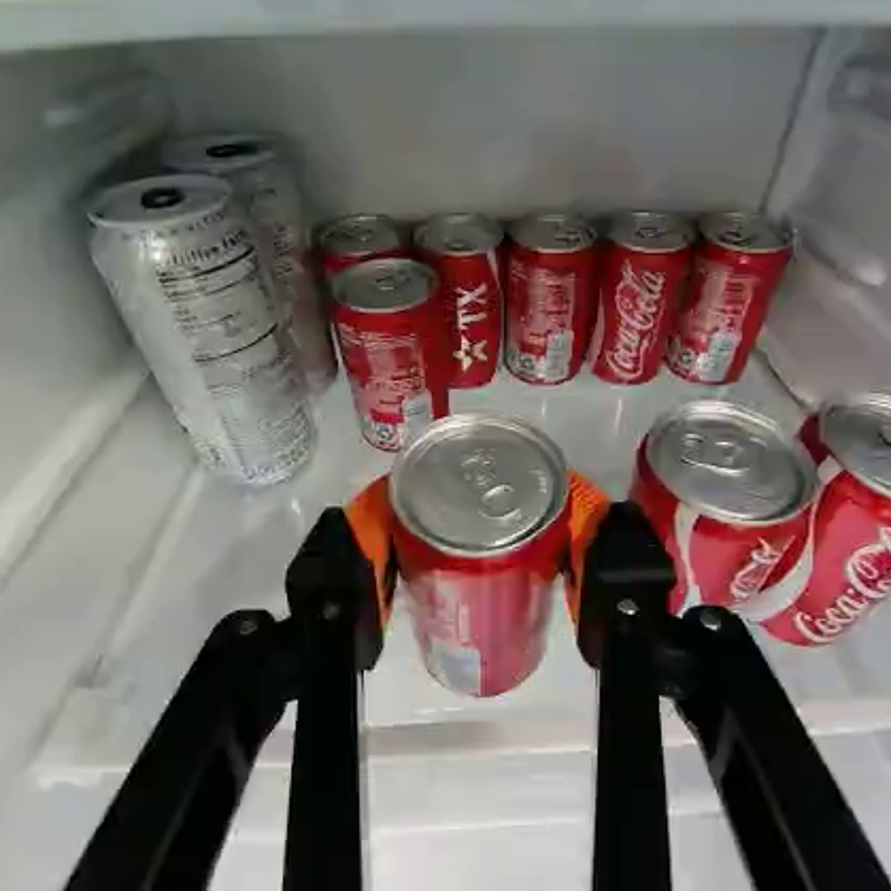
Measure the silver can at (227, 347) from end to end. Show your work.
Physical size: about 16.0 cm
Opposite edges: (140, 180), (293, 472)
Size in pixels = sqrt((293 - 140)^2 + (472 - 180)^2) = 330 px
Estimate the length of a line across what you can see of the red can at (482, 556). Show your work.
Physical size: about 4.5 cm
Opposite edges: (396, 556), (564, 556)
Size in pixels = 564 - 396 = 168 px
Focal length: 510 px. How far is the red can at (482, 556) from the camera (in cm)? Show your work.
Depth = focal length * physical size / size in pixels = 510 * 4.5 / 168 = 13.7 cm
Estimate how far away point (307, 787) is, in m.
0.09
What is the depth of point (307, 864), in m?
0.08
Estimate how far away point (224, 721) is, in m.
0.10
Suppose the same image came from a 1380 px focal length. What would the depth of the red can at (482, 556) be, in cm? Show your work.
Depth = focal length * physical size / size in pixels = 1380 * 4.5 / 168 = 37.0 cm
